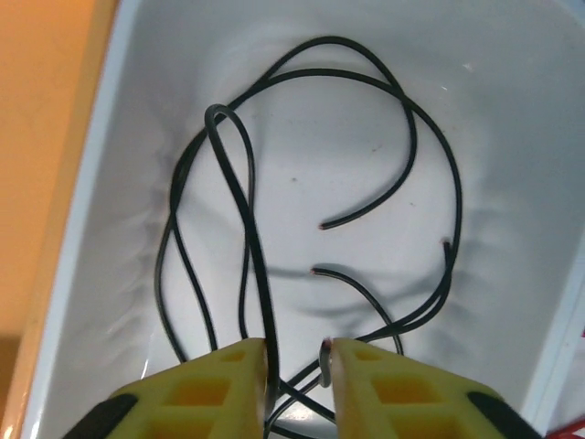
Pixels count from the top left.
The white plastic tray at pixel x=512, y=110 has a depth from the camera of 14.8 cm.
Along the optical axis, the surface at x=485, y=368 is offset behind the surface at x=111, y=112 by 3.5 cm.
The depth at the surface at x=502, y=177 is 16.0 cm.
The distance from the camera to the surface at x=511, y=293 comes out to 14.0 cm.
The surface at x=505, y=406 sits 6.1 cm from the camera.
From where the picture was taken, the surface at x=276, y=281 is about 17.7 cm away.
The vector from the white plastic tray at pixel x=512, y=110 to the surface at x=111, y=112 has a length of 15.2 cm.
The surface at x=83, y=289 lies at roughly 11.7 cm from the camera.
